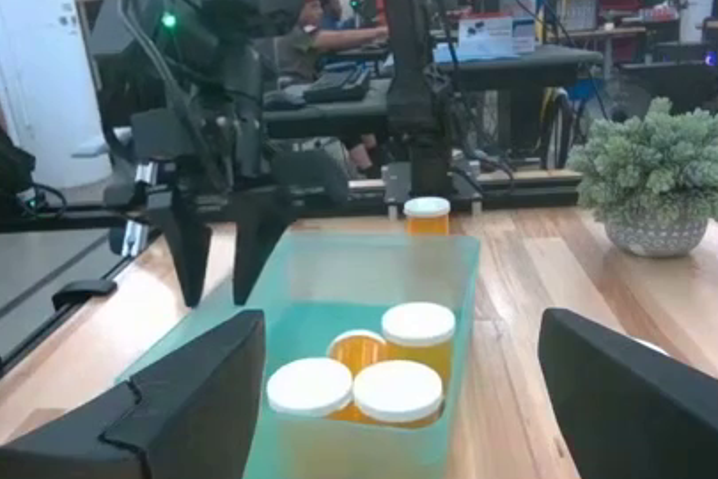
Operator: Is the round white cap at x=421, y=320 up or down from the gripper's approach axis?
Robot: Down.
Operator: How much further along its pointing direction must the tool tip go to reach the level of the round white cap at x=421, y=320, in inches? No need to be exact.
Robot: About 8 inches.
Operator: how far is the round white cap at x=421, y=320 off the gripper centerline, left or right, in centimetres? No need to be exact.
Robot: 3 centimetres to the right.
